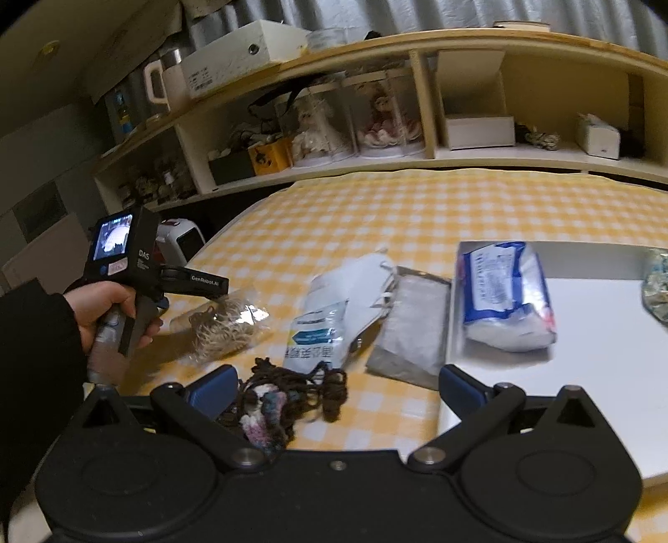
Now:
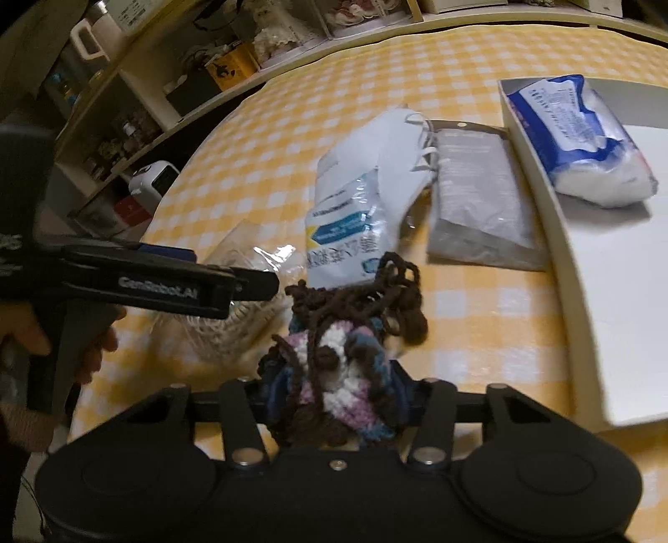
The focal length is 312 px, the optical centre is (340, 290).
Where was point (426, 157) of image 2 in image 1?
[385, 298]
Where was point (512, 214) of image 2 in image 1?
[431, 349]
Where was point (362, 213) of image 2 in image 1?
[328, 330]
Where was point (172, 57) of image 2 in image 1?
[222, 127]
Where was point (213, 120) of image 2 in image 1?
[243, 200]
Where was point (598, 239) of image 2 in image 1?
[491, 374]
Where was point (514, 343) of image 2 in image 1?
[405, 434]
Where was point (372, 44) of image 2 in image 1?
[387, 172]
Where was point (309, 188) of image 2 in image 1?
[301, 298]
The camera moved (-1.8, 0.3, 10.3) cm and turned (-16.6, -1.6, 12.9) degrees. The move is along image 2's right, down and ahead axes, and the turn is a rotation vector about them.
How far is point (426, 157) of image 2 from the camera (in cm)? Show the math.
In image 1: (385, 298)
Lens distortion: too large to triangulate
Depth by eye ≈ 21.3 cm
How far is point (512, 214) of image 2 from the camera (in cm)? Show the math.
In image 1: (431, 349)
Lens distortion: too large to triangulate
Depth by eye ≈ 17.8 cm
